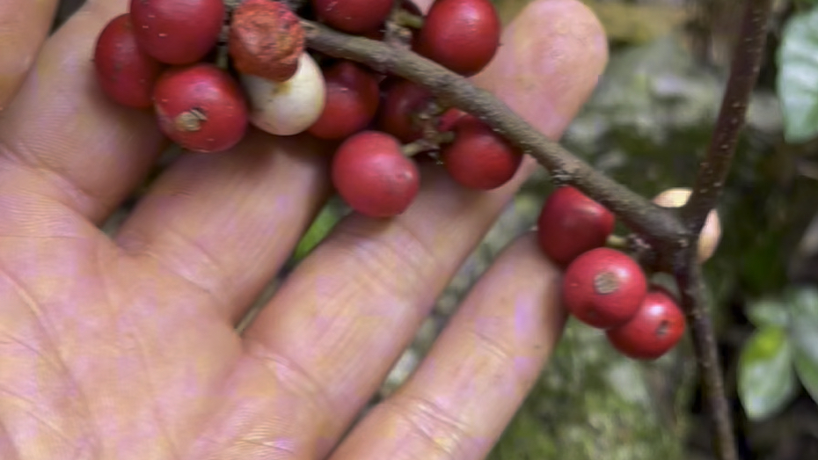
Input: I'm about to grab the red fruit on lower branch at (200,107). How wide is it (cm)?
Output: roughly 1.7 cm
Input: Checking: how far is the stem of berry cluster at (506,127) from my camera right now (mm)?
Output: 240 mm.
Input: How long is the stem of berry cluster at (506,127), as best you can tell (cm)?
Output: 7.6 cm, roughly.
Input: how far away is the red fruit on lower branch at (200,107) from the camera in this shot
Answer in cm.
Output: The red fruit on lower branch at (200,107) sits about 22.9 cm away.
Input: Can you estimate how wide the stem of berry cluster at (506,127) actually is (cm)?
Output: Around 0.4 cm across.
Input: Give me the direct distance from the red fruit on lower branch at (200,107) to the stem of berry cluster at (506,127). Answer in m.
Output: I'd say 0.051 m.
